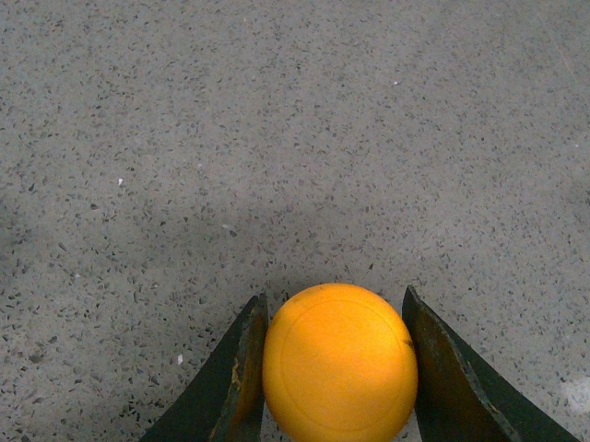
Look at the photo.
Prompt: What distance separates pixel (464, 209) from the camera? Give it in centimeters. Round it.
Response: The camera is 21 centimeters from pixel (464, 209).

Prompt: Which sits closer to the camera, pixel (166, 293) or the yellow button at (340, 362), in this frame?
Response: The yellow button at (340, 362) is closest.

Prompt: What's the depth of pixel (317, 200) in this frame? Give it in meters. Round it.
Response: Roughly 0.19 meters.

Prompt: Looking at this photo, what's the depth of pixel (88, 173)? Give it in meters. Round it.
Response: 0.17 meters from the camera.

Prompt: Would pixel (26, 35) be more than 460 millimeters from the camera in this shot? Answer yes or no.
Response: No.

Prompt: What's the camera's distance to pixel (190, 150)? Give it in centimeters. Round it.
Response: Around 19 centimeters.

